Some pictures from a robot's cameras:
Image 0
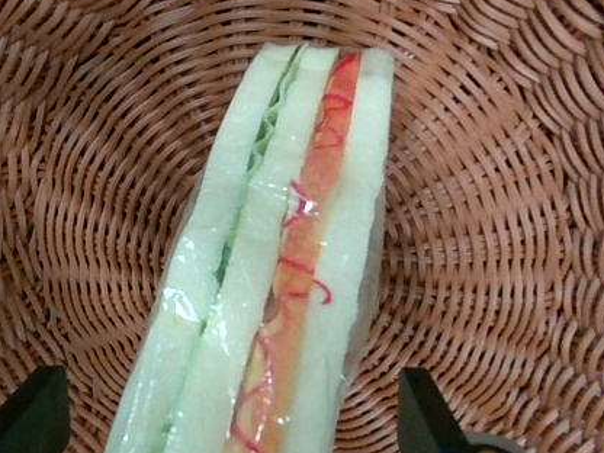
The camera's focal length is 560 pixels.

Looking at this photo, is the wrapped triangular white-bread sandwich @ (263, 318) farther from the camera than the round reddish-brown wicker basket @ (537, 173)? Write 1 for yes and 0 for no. 0
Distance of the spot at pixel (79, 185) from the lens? 22.6 cm
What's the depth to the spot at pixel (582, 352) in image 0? 21.1 cm
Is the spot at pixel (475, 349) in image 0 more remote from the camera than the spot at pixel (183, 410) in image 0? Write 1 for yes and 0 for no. 1
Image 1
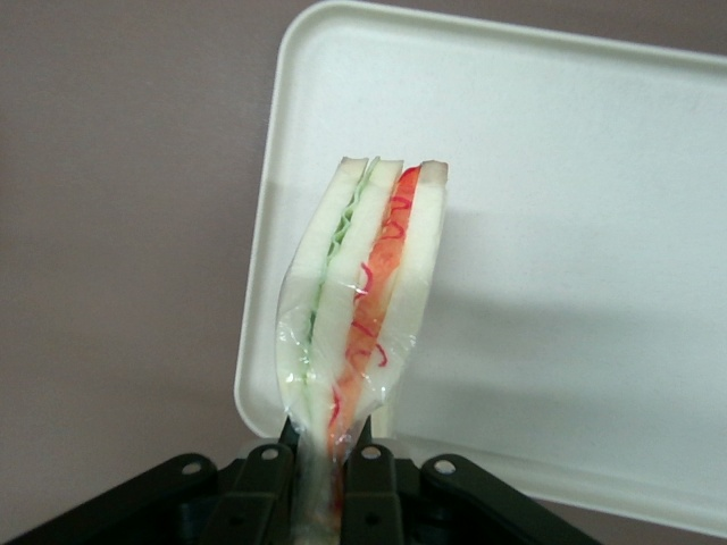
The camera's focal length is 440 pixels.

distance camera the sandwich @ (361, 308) 14.0 cm
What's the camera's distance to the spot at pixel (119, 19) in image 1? 26.1 cm
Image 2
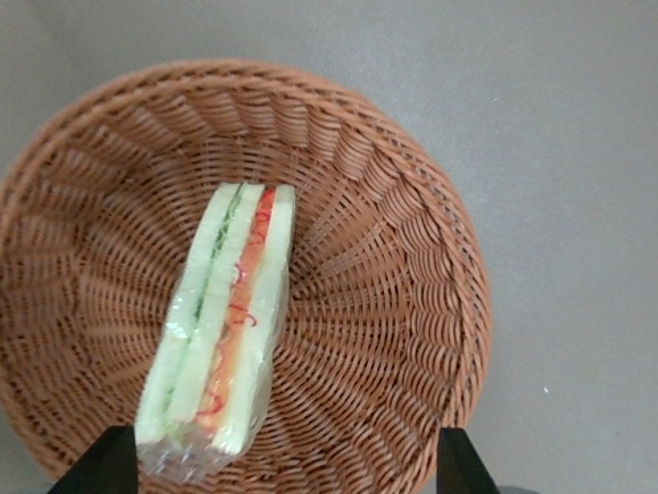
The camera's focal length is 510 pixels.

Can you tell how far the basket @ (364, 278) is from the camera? 31.8 cm
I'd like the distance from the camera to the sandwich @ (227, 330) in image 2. 24.1 cm
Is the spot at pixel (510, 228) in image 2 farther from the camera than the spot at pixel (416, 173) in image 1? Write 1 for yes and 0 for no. 1
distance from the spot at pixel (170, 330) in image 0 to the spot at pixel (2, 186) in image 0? 13.2 cm
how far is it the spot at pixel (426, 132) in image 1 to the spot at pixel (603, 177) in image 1 10.4 cm
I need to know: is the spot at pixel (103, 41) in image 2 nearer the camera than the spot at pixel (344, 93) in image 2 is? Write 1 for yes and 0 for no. 0
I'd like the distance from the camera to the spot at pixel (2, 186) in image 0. 22.3 cm
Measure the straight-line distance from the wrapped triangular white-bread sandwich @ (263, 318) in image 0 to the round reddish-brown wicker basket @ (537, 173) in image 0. 12.4 cm
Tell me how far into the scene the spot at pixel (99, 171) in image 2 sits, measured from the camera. 30.1 cm
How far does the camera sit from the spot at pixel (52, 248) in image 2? 31.0 cm
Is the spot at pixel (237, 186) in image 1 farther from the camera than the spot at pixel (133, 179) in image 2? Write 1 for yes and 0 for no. 0
